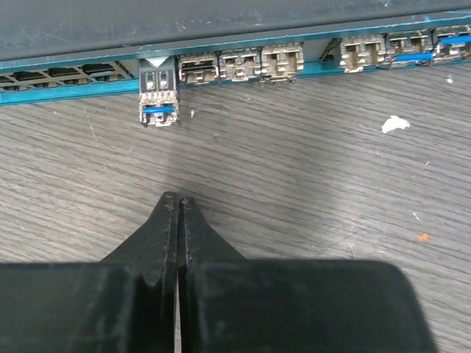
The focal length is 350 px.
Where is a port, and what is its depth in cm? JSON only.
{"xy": [280, 56], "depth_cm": 11.9}
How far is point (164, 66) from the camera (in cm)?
12.0
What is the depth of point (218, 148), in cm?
15.2
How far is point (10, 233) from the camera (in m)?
0.163
